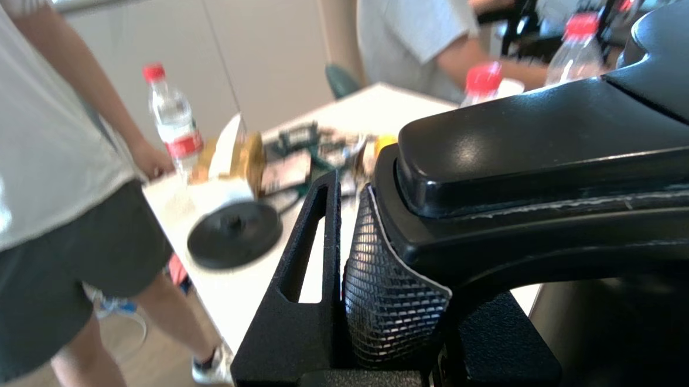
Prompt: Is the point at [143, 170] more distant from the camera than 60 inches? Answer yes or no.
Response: No

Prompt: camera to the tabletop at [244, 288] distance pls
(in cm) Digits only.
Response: 47.5

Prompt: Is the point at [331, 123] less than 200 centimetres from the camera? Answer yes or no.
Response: Yes

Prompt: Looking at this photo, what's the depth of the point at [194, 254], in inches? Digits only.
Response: 20.6

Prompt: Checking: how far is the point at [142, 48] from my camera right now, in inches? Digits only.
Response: 63.0

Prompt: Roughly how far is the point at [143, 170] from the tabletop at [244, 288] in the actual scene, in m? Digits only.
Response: 0.478

